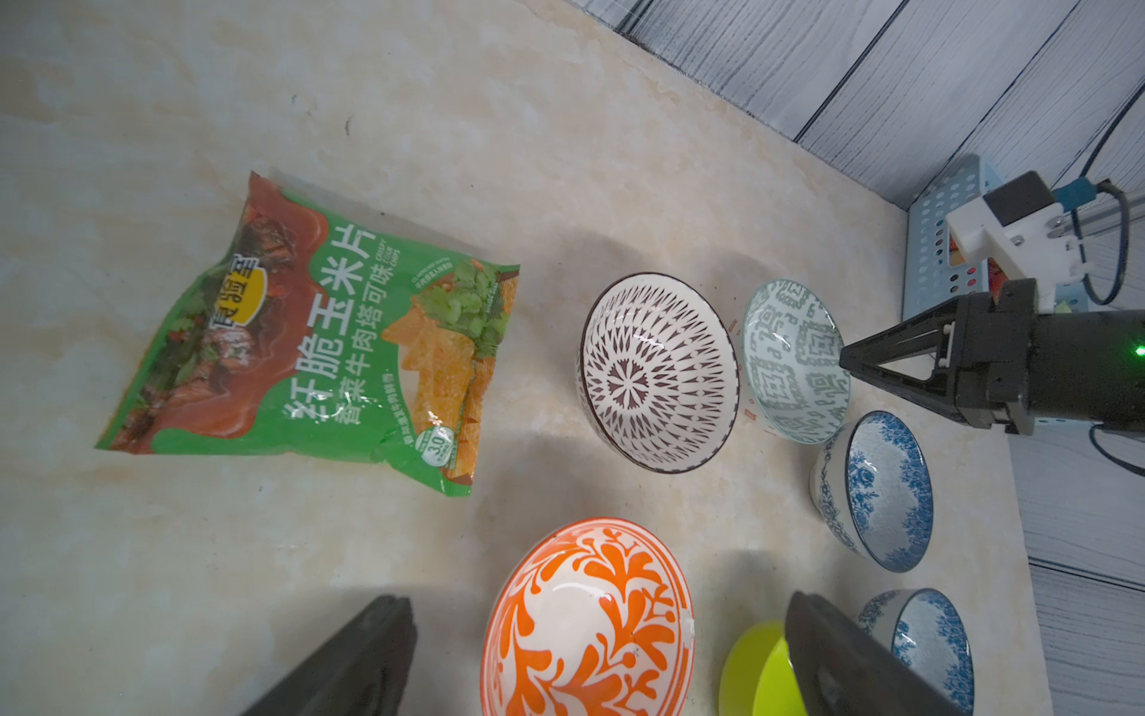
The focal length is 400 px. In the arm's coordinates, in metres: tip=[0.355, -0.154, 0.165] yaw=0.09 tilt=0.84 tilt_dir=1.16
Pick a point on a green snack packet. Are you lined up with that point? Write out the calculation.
Green snack packet: at (311, 341)
Where the gripper would land if lowered vertically: (459, 531)
Error right in the picture ≈ -0.076 m
Error up in the picture ≈ 0.082 m
Picture right, in the arm's axes = (cos(yaw), sin(yaw)) = (cos(0.09), sin(0.09)) = (0.996, 0.090)
Picture up, in the arm's axes = (-sin(yaw), cos(yaw)) = (-0.090, 0.996)
Move = error right * picture right + error up * picture up = -0.076 * (0.996, 0.090) + 0.082 * (-0.090, 0.996) = (-0.083, 0.075) m
New position = tip + move = (0.355, -0.154) + (-0.083, 0.075) = (0.272, -0.079) m
Length of the move = sqrt((-0.083)^2 + 0.075^2) = 0.112 m
Lined up (within 0.02 m)? 0.112 >= 0.02, so no
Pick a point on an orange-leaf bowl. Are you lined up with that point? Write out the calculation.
Orange-leaf bowl: at (588, 625)
Where the gripper would land if lowered vertically: (459, 531)
Error right in the picture ≈ 0.075 m
Error up in the picture ≈ -0.051 m
Picture right, in the arm's axes = (cos(yaw), sin(yaw)) = (cos(0.09), sin(0.09)) = (0.996, 0.090)
Picture up, in the arm's axes = (-sin(yaw), cos(yaw)) = (-0.090, 0.996)
Move = error right * picture right + error up * picture up = 0.075 * (0.996, 0.090) + (-0.051) * (-0.090, 0.996) = (0.079, -0.044) m
New position = tip + move = (0.355, -0.154) + (0.079, -0.044) = (0.434, -0.198) m
Length of the move = sqrt(0.079^2 + (-0.044)^2) = 0.090 m
Lined up (within 0.02 m)? 0.090 >= 0.02, so no
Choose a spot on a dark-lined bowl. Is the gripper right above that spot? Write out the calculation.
Dark-lined bowl: at (657, 371)
Where the gripper would land if lowered vertically: (459, 531)
Error right in the picture ≈ 0.116 m
Error up in the picture ≈ 0.091 m
Picture right, in the arm's axes = (cos(yaw), sin(yaw)) = (cos(0.09), sin(0.09)) = (0.996, 0.090)
Picture up, in the arm's axes = (-sin(yaw), cos(yaw)) = (-0.090, 0.996)
Move = error right * picture right + error up * picture up = 0.116 * (0.996, 0.090) + 0.091 * (-0.090, 0.996) = (0.107, 0.101) m
New position = tip + move = (0.355, -0.154) + (0.107, 0.101) = (0.462, -0.053) m
Length of the move = sqrt(0.107^2 + 0.101^2) = 0.147 m
Lined up (within 0.02 m)? 0.147 >= 0.02, so no
